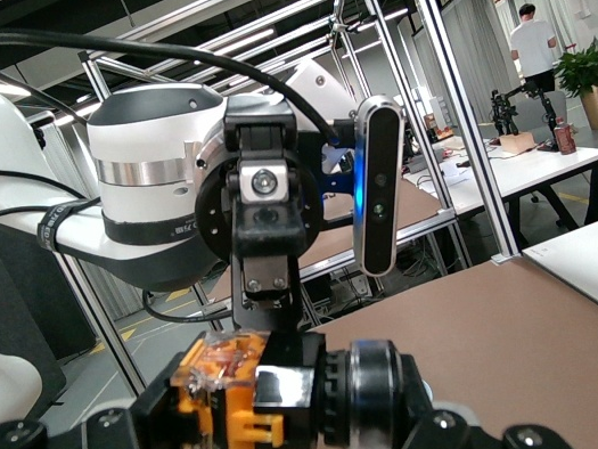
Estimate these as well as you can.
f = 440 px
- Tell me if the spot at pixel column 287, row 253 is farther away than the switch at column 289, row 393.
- yep
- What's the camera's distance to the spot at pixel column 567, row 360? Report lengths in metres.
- 0.752 metres
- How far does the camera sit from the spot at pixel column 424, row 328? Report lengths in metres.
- 1.062 metres
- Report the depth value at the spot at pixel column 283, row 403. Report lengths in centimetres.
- 11.9 centimetres
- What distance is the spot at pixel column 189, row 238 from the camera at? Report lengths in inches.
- 10.8 inches
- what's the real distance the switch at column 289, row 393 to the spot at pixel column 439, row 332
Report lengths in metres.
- 0.978 metres
